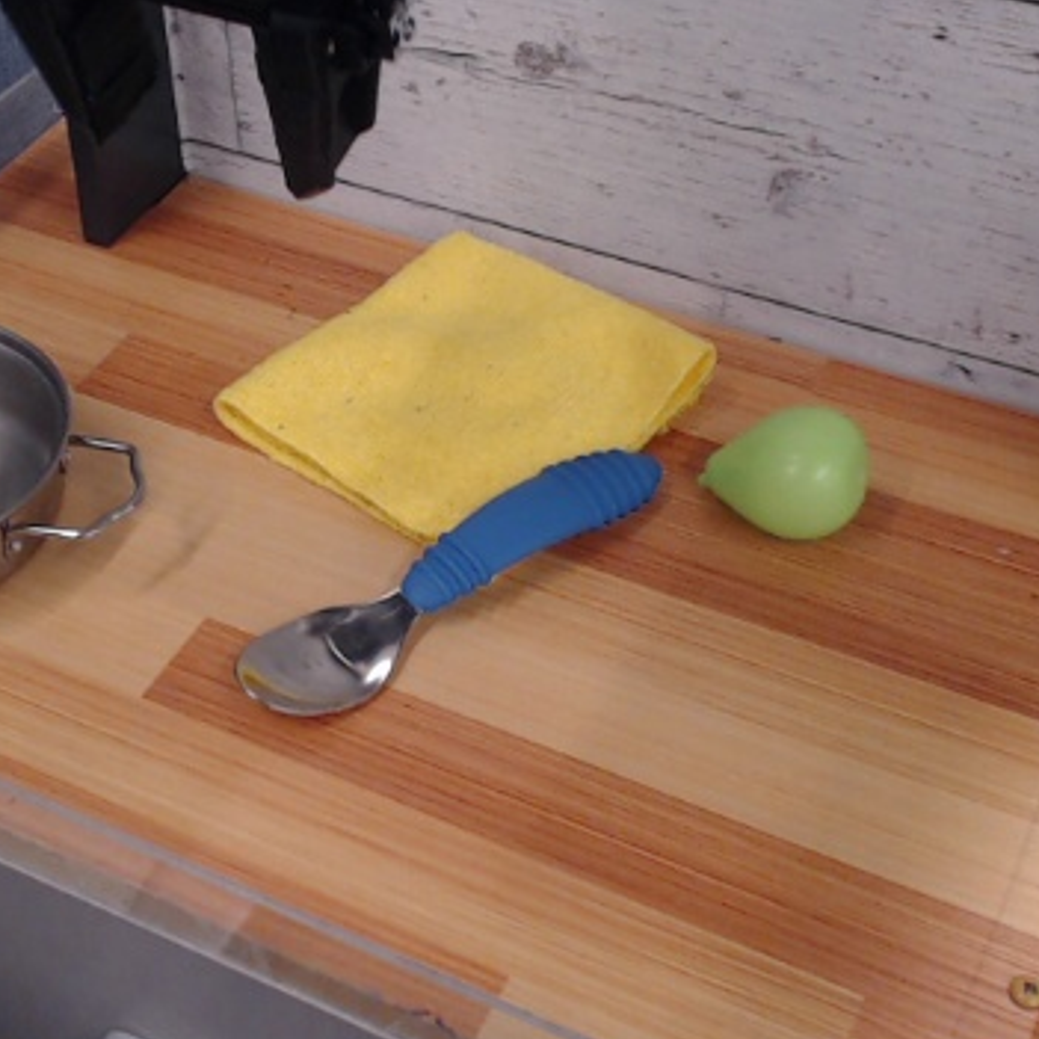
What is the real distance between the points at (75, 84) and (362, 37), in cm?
7.5
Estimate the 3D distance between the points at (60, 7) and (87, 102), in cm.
2.5
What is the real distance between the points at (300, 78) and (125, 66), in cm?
6.8
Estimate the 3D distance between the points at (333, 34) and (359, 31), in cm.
0.5
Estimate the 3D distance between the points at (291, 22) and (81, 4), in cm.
6.3
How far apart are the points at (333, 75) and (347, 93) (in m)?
0.03
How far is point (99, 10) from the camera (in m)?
0.39
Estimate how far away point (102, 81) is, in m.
0.40
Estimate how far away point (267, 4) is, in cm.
35.4
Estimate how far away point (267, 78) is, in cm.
36.1
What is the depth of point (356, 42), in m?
0.36
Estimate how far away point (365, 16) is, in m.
0.35
